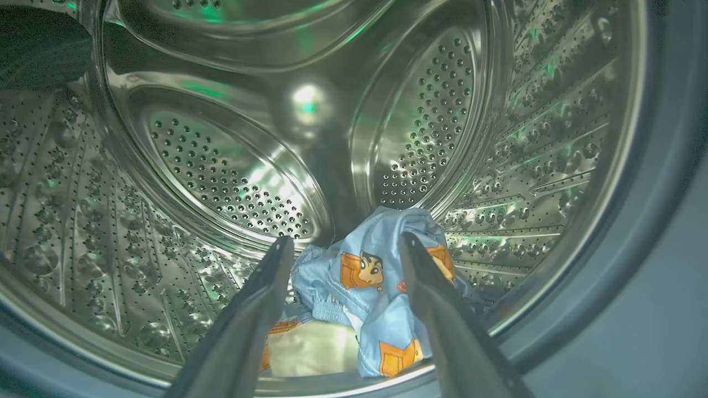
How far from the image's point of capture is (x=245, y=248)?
38.2cm

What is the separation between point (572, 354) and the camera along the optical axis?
127mm

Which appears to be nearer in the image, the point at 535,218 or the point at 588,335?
the point at 588,335

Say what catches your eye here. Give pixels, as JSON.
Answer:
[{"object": "clothes", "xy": [365, 266]}]

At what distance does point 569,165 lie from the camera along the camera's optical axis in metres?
0.250

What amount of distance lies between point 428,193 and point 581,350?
30.0 centimetres

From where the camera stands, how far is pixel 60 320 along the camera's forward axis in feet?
0.490

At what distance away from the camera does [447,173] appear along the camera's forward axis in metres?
0.405

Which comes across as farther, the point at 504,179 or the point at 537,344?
the point at 504,179

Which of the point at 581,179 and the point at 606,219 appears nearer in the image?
the point at 606,219

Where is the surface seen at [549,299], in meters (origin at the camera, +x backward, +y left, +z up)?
(-0.152, -0.113, -0.063)

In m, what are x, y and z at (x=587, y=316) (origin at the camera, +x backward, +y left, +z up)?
(-0.129, -0.116, -0.062)

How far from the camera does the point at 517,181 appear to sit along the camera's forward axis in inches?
12.31

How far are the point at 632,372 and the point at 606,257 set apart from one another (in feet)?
0.165

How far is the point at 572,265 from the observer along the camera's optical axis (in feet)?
0.476

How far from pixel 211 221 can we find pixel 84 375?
25.5 cm

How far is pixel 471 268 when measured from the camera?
33.3 centimetres
